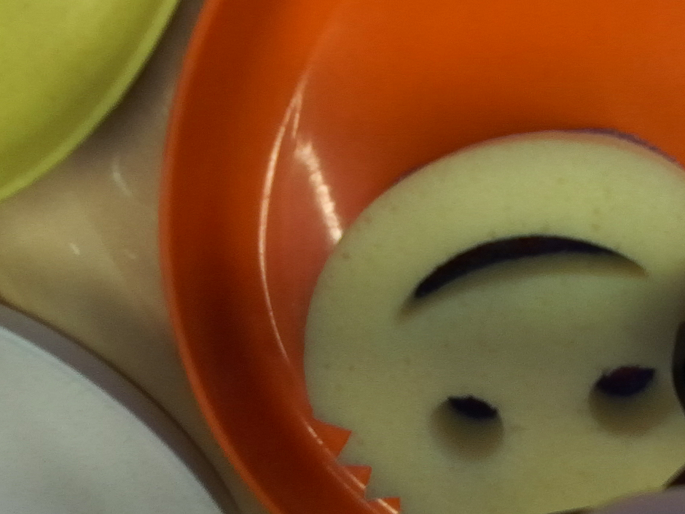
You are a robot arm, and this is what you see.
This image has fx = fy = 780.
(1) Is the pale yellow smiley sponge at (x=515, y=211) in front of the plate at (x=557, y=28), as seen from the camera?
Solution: Yes.
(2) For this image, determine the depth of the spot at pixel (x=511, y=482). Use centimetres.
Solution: 17.4 centimetres.
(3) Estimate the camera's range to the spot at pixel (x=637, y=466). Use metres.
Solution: 0.166 metres.
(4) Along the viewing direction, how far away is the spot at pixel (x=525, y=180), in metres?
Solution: 0.147 metres.
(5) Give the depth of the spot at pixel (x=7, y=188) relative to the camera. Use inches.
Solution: 7.5 inches.
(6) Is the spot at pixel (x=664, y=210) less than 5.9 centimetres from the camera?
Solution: No.
